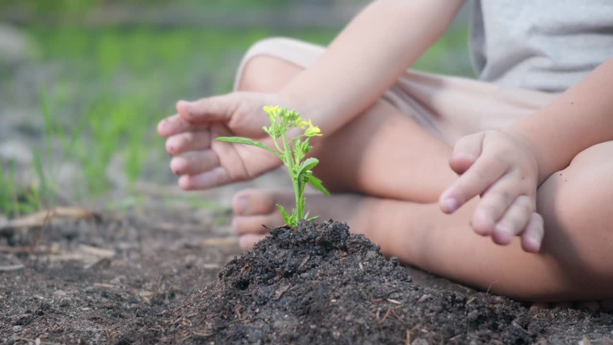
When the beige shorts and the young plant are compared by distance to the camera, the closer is the young plant.
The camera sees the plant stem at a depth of 70.7 centimetres.
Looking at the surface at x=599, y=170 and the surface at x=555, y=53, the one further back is the surface at x=555, y=53.
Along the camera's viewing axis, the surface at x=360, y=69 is 88.5 centimetres out.
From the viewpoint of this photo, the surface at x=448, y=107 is 96.3 centimetres away.
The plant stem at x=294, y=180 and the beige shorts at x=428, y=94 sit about 32.5 centimetres from each other.
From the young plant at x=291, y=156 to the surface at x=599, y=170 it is 25.6 centimetres.
